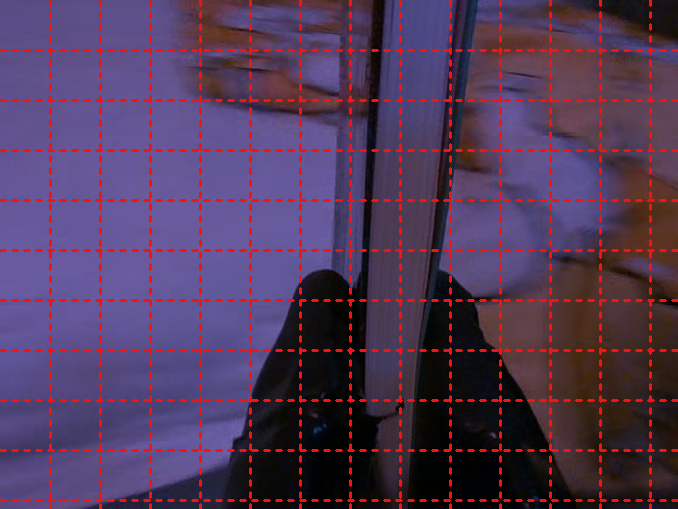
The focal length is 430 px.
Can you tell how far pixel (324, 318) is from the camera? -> 69 mm
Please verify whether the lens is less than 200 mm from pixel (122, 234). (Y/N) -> N
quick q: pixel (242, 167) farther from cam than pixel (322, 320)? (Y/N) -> Y
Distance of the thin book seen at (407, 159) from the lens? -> 59 mm
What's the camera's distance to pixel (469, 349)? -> 64 mm
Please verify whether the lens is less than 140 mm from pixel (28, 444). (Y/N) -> N
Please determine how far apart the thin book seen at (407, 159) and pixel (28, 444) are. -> 341 mm
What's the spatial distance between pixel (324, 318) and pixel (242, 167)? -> 412 mm
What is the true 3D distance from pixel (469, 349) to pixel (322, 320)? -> 23 mm
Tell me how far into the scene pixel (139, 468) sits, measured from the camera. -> 299 mm
